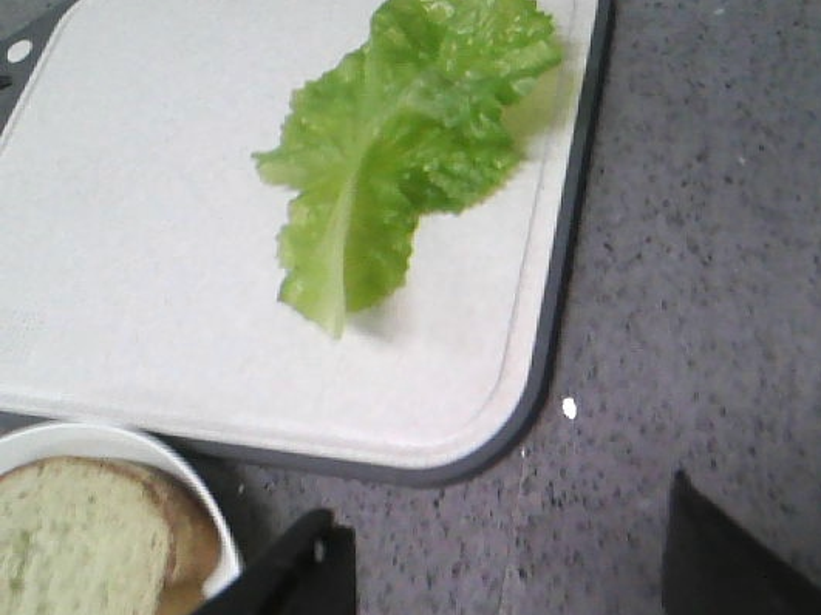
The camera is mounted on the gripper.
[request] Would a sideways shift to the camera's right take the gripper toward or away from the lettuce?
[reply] Away from
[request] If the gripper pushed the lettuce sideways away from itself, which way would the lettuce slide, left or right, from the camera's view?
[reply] Left
